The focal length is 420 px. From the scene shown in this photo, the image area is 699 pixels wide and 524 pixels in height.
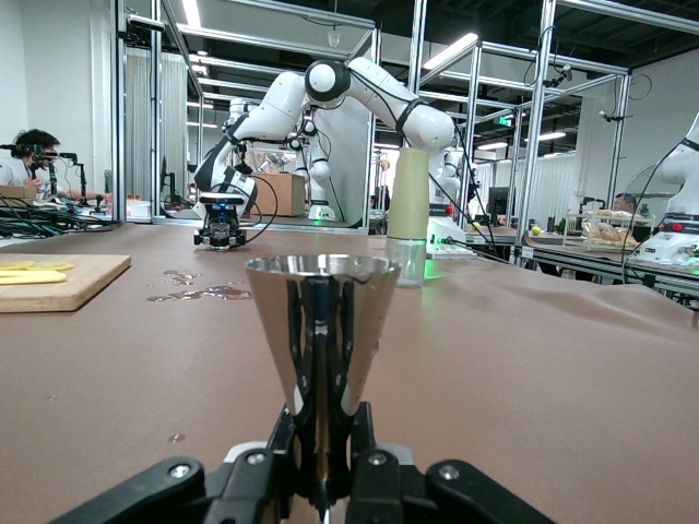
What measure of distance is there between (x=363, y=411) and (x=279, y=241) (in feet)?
4.12

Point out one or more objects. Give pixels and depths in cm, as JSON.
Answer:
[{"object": "steel jigger", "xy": [323, 349], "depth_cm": 10.9}]

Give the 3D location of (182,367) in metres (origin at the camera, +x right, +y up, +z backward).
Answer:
(-0.133, -0.078, -0.328)

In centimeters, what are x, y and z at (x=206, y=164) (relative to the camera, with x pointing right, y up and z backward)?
(-39.4, 27.6, -113.5)

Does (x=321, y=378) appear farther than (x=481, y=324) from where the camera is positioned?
No

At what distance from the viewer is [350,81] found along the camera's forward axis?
1076 millimetres

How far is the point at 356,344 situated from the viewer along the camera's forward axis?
0.367 feet

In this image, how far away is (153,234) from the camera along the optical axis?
134.9 cm

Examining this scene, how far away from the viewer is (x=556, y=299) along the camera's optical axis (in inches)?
26.60

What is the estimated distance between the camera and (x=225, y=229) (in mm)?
1059

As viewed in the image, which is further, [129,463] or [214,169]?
[214,169]

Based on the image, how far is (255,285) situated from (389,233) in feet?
2.06

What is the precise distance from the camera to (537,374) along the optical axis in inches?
14.20

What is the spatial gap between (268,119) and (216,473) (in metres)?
1.14

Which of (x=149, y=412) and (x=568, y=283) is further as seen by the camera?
(x=568, y=283)

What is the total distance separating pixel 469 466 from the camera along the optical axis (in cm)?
11.2

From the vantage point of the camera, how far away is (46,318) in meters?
0.43

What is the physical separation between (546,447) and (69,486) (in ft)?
0.81
